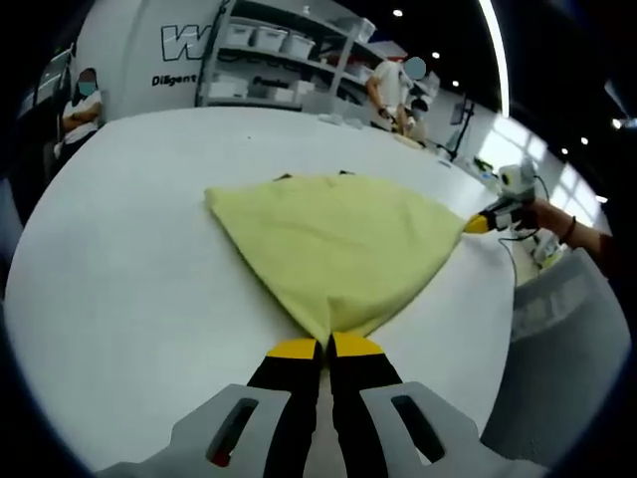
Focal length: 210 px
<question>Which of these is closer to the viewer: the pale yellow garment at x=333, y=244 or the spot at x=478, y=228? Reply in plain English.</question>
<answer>The pale yellow garment at x=333, y=244, by the look of it.</answer>
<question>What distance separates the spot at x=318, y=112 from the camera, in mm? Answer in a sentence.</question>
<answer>That's 2069 millimetres.</answer>
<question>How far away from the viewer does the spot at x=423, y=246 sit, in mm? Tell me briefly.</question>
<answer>Roughly 232 millimetres.</answer>
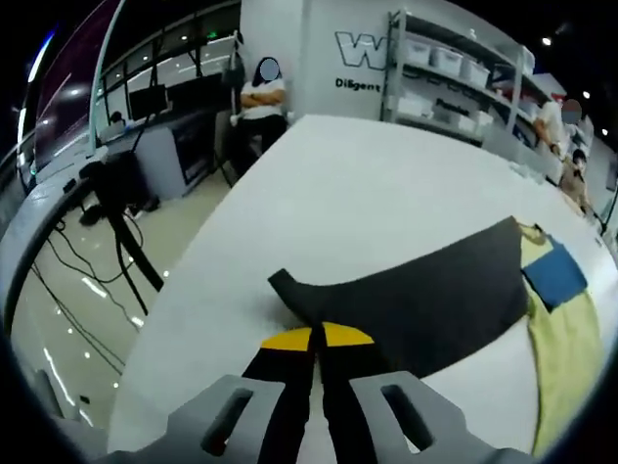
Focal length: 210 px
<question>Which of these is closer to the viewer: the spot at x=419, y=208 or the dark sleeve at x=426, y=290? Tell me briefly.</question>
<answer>The dark sleeve at x=426, y=290, by the look of it.</answer>
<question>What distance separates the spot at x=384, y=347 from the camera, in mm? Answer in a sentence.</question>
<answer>That's 122 millimetres.</answer>
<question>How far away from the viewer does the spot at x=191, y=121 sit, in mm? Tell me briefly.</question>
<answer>Roughly 1425 millimetres.</answer>
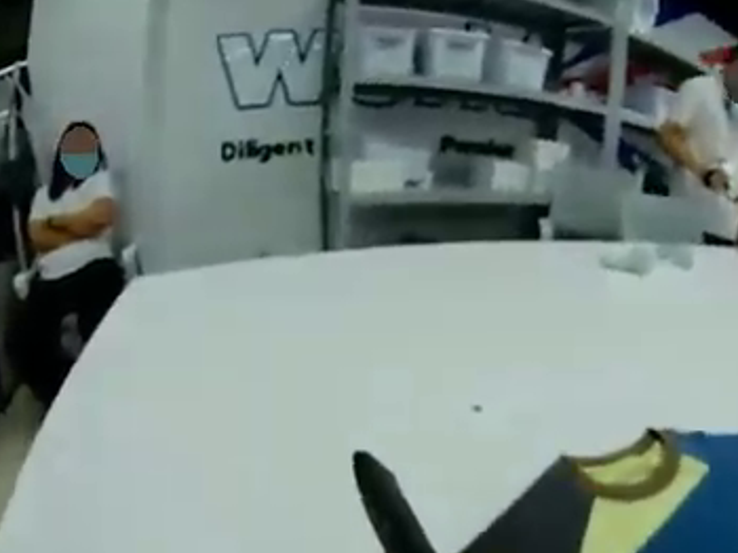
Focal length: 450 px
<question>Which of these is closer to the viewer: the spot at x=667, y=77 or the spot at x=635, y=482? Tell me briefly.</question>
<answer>The spot at x=635, y=482, by the look of it.</answer>
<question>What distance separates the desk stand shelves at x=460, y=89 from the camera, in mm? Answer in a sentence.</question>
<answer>That's 1962 millimetres.</answer>
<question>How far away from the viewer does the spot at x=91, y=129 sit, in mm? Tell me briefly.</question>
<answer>Roughly 1673 millimetres.</answer>
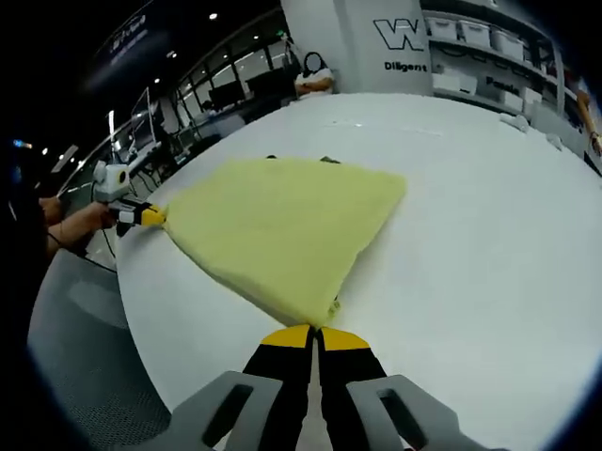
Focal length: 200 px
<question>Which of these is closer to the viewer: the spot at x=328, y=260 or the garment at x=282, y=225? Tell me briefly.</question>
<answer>The spot at x=328, y=260, by the look of it.</answer>
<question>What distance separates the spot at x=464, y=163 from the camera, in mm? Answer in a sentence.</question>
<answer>That's 223 millimetres.</answer>
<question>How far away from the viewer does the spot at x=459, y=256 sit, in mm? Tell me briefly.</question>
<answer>Roughly 134 millimetres.</answer>
